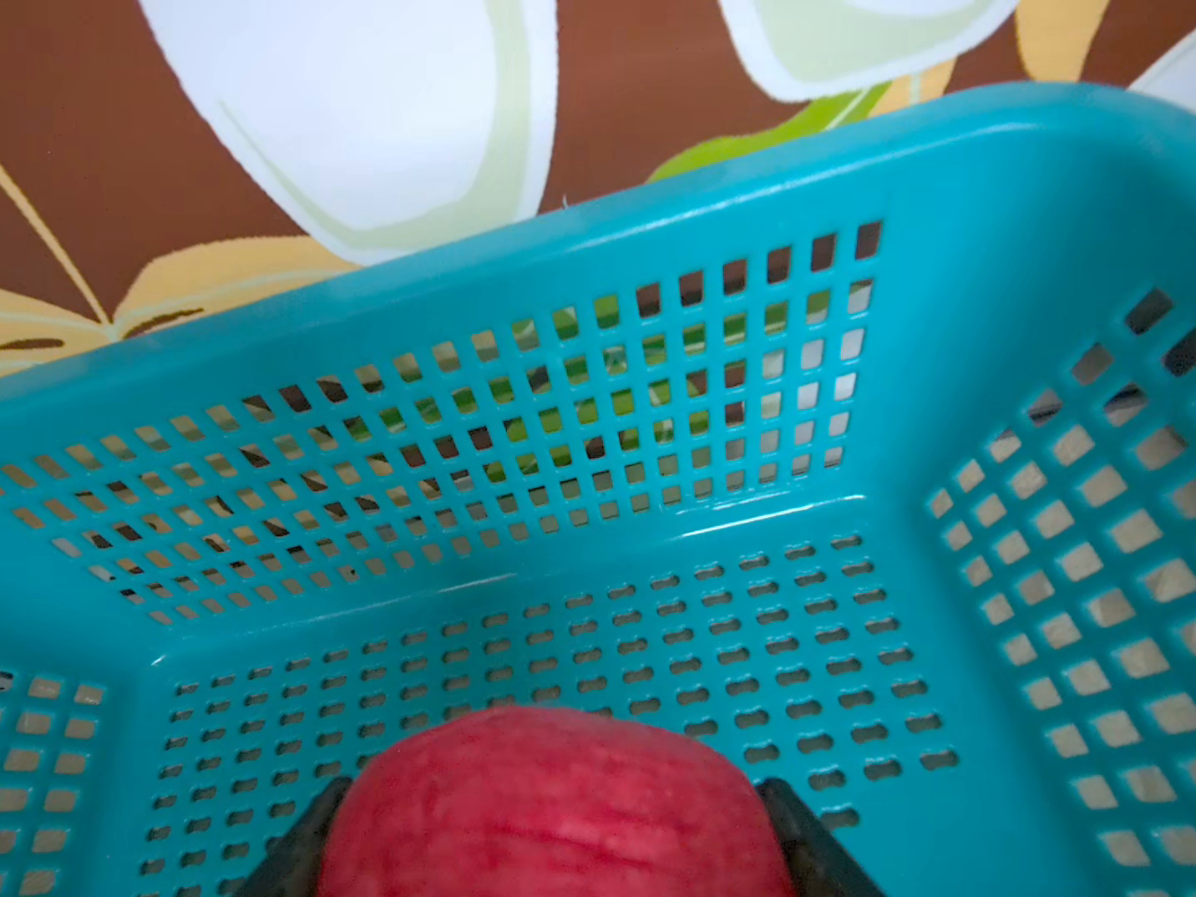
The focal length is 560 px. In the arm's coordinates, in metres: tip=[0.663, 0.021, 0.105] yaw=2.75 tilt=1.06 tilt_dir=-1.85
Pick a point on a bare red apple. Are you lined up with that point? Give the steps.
Bare red apple: at (551, 886)
Where the gripper would land, going straight down: (557, 812)
Error right in the image: about 0.007 m
Error up in the image: about -0.010 m
Image right, in the arm's axes = (cos(yaw), sin(yaw)) = (cos(2.75), sin(2.75)) = (-0.924, 0.382)
Image up, in the arm's axes = (-sin(yaw), cos(yaw)) = (-0.382, -0.924)
Move = error right * image right + error up * image up = 0.007 * (-0.924, 0.382) + (-0.010) * (-0.382, -0.924) = (-0.003, 0.012) m
Goal = tip + move = (0.663, 0.021) + (-0.003, 0.012) = (0.660, 0.033) m
Distance to move = sqrt((-0.003)^2 + 0.012^2) = 0.012 m
Lined up (within 0.02 m)? 0.012 < 0.02, so yes
